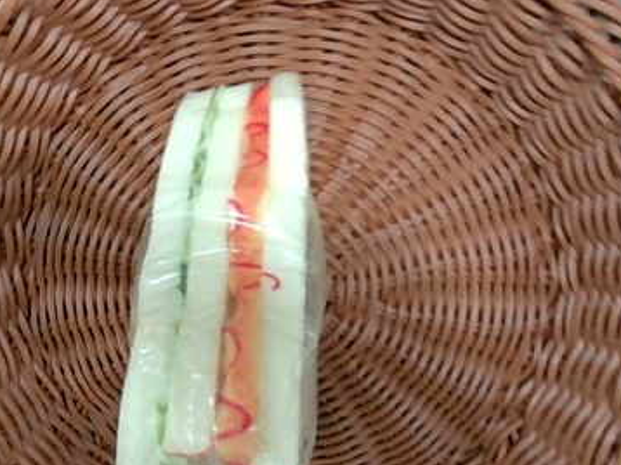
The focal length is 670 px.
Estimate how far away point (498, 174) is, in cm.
26.4
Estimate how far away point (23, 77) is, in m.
0.247
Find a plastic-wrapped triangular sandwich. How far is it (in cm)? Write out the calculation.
Position in the image: (224, 318)
Edge pixels: (136, 304), (322, 317)
Size in pixels = sqrt((322 - 136)^2 + (317 - 304)^2) = 186 px
True size: about 5.7 cm
Distance = focal length * true size / size in pixels = 670 * 5.7 / 186 = 20.5 cm
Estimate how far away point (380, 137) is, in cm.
26.2
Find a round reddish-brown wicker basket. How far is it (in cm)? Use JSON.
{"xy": [535, 195], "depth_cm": 26.8}
